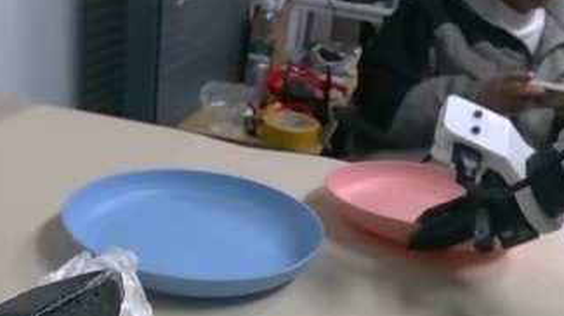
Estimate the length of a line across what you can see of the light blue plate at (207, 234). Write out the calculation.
True span ≈ 18.0 cm
Edge pixels: (72, 234), (323, 234)
Span in the image = 323 - 72 = 251 px
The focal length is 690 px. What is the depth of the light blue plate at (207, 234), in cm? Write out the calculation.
Depth = focal length * true span / span in the image = 690 * 18.0 / 251 = 49.5 cm
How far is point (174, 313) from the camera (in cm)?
42.9
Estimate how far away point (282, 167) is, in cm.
71.0
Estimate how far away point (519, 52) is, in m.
1.278
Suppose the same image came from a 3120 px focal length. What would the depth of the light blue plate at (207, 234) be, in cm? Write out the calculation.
Depth = focal length * true span / span in the image = 3120 * 18.0 / 251 = 223.7 cm
